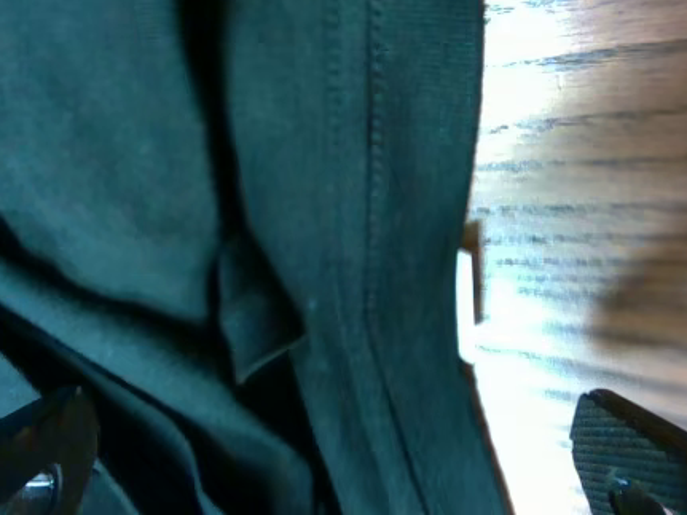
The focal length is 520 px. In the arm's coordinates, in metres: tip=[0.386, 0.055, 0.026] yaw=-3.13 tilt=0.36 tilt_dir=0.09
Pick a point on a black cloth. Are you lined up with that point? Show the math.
Black cloth: at (152, 123)
Going straight down, the gripper lands at: (377, 326)
Error right in the picture ≈ -0.054 m
Error up in the picture ≈ 0.043 m
Picture right, in the arm's axes = (cos(yaw), sin(yaw)) = (cos(-3.13), sin(-3.13)) = (-1.000, -0.012)
Picture up, in the arm's axes = (-sin(yaw), cos(yaw)) = (0.012, -1.000)
Move = error right · picture right + error up · picture up = -0.054 · (-1.000, -0.012) + 0.043 · (0.012, -1.000) = (0.055, -0.042) m
New position = tip + move = (0.386, 0.055) + (0.055, -0.042) = (0.441, 0.013) m
Length of the move = √(0.055² + (-0.042)²) = 0.069 m
Lined up (within 0.02 m)? 0.069 ≥ 0.02, so no
